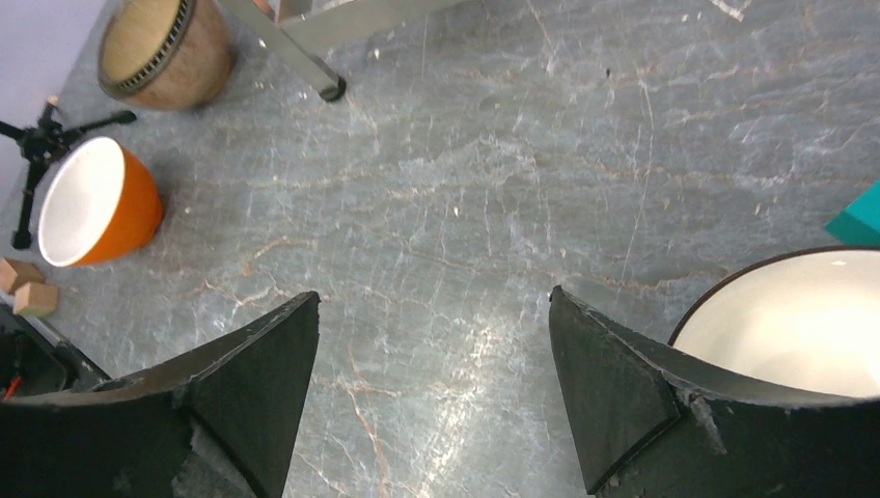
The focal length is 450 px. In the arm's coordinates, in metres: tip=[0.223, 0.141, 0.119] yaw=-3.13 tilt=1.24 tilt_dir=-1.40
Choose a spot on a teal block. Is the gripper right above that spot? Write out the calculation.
Teal block: at (853, 227)
Where the gripper would land: (521, 338)
Offset right in the picture ≈ 0.144 m
Offset up in the picture ≈ 0.035 m
Picture right, in the arm's axes = (cos(yaw), sin(yaw)) = (cos(-3.13), sin(-3.13)) = (-1.000, -0.012)
Picture up, in the arm's axes = (-sin(yaw), cos(yaw)) = (0.012, -1.000)
Move = offset right × picture right + offset up × picture up = 0.144 × (-1.000, -0.012) + 0.035 × (0.012, -1.000) = (-0.144, -0.037) m
Target = tip + move = (0.223, 0.141) + (-0.144, -0.037) = (0.079, 0.104) m
Length of the move = √((-0.144)² + (-0.037)²) = 0.149 m
Lined up (within 0.02 m)? 0.149 ≥ 0.02, so no
